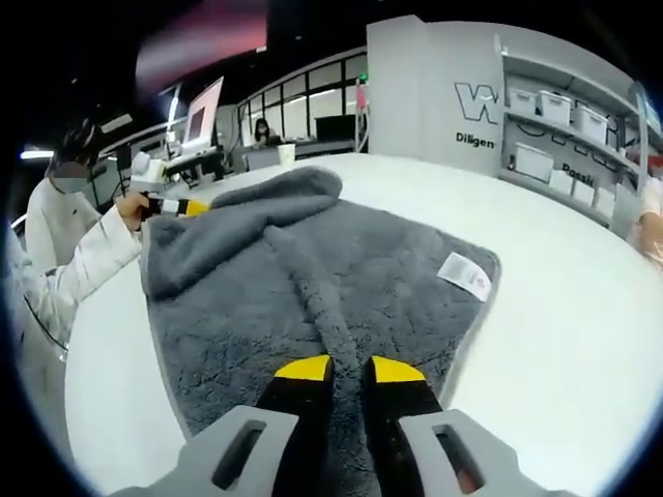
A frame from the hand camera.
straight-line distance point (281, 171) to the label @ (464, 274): 0.71 m
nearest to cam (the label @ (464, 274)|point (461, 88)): The label @ (464, 274)
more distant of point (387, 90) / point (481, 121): Point (387, 90)
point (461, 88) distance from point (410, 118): 0.77 m
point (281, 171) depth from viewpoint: 0.71 m
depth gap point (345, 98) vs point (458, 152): 1.09 m
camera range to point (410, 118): 2.16 m
